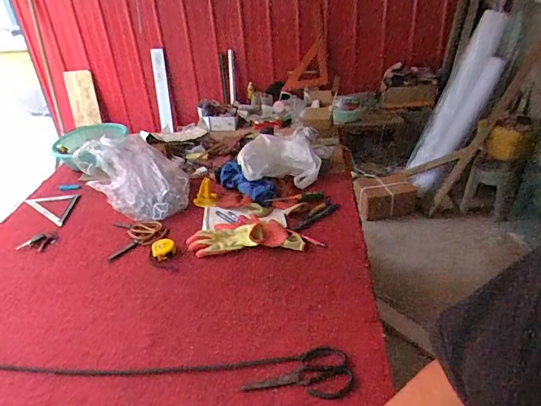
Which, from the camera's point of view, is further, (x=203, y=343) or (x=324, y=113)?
(x=324, y=113)

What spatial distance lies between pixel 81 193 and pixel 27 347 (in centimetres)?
76.0

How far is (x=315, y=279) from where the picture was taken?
3.679 ft

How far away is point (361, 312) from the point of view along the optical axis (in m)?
0.982

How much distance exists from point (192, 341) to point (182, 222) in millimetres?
516

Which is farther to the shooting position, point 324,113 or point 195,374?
point 324,113

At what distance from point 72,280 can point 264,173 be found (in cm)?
77.3

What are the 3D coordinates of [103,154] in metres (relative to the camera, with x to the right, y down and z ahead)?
(-0.603, -0.176, 1.498)

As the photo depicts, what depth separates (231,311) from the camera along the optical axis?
1028 millimetres

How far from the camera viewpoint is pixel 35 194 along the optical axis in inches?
64.30

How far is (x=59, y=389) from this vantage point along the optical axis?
853 millimetres

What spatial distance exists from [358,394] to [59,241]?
1029 mm

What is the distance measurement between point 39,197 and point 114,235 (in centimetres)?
48.4

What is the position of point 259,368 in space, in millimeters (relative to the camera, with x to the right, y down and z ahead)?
(-23, 349, 875)

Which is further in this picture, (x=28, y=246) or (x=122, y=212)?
(x=122, y=212)

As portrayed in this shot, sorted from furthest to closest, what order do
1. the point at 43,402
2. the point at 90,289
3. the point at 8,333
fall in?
the point at 90,289 > the point at 8,333 > the point at 43,402

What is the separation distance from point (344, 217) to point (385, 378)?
62.0 centimetres

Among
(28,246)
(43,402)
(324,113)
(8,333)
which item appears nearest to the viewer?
(43,402)

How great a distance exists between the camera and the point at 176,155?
1.739 meters

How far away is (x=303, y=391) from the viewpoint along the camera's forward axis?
0.821m

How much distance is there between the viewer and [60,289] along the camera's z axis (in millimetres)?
1119

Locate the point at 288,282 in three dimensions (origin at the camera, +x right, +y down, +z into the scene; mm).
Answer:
(48, 213, 1112)

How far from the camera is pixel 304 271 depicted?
115.0 centimetres
